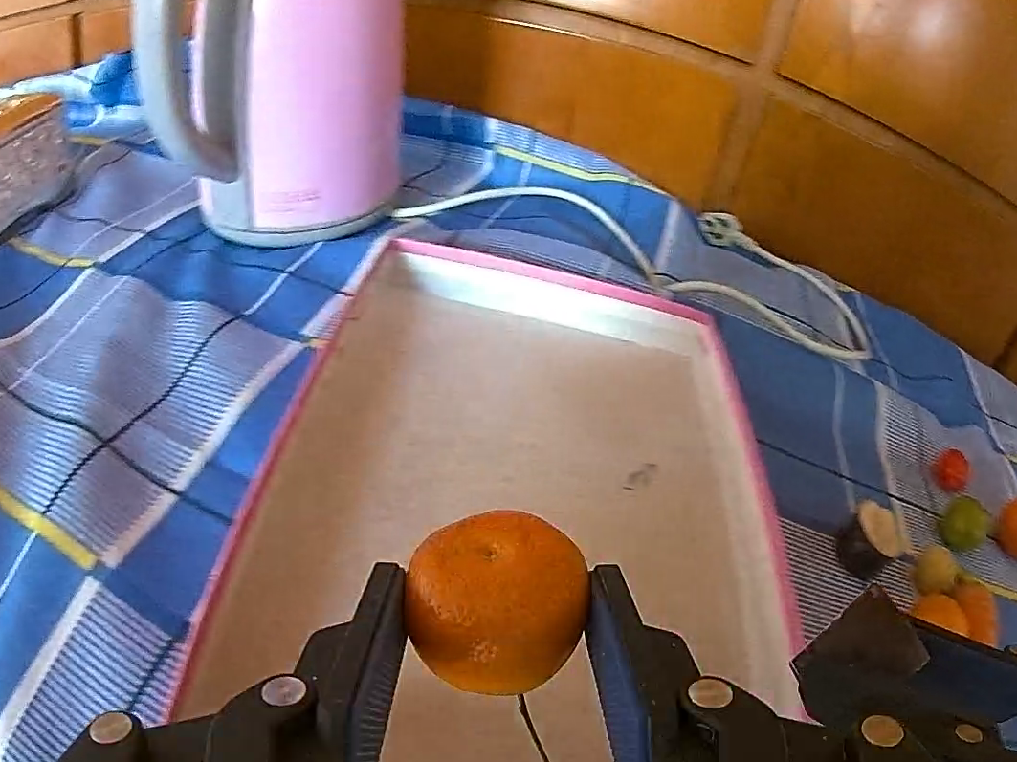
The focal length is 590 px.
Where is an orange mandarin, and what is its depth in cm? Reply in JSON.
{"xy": [496, 600], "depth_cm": 10.6}
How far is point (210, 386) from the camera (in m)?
0.247
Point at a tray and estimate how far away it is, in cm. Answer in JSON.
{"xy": [345, 370], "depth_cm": 25.2}
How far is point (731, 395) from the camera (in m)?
0.272
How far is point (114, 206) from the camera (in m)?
0.367
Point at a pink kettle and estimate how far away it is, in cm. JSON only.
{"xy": [298, 54], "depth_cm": 26.6}
